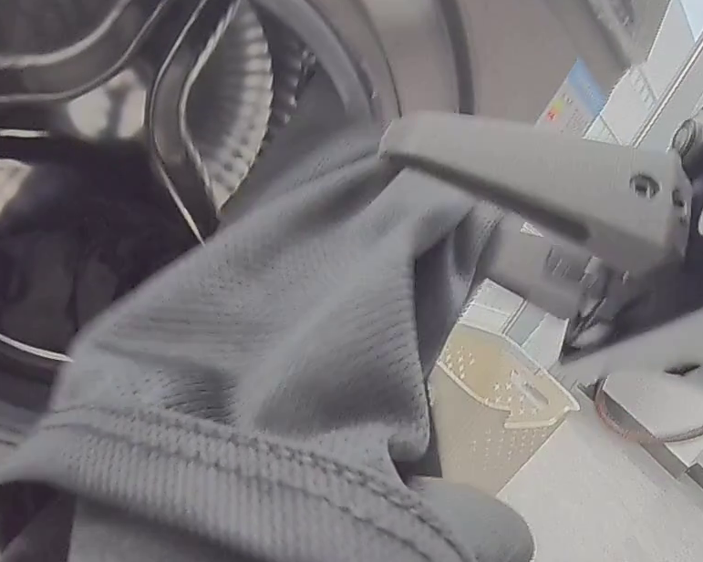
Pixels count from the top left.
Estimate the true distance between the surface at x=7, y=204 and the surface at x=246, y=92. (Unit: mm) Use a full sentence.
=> From the surface at x=7, y=204 to the surface at x=246, y=92 it is 283 mm.
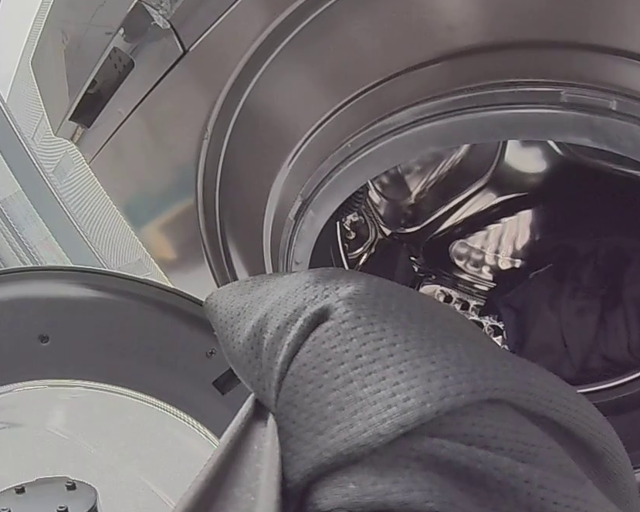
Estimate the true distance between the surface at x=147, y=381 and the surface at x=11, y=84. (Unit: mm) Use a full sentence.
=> From the surface at x=147, y=381 to the surface at x=11, y=84 it is 2430 mm.
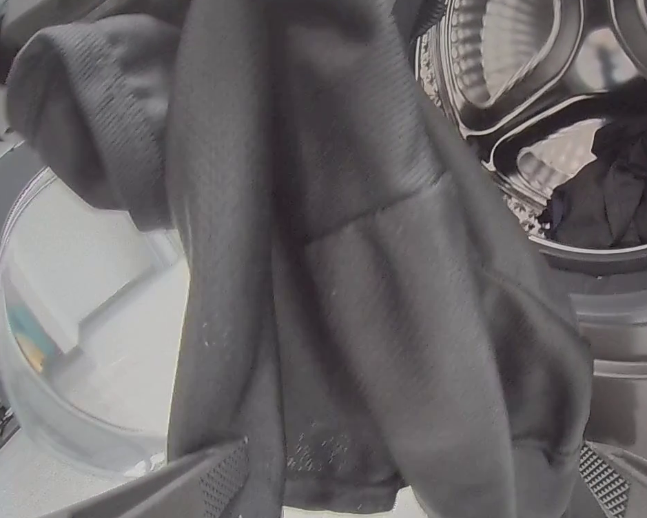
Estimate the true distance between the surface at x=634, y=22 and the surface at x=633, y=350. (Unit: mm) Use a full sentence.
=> From the surface at x=634, y=22 to the surface at x=633, y=350 it is 370 mm.
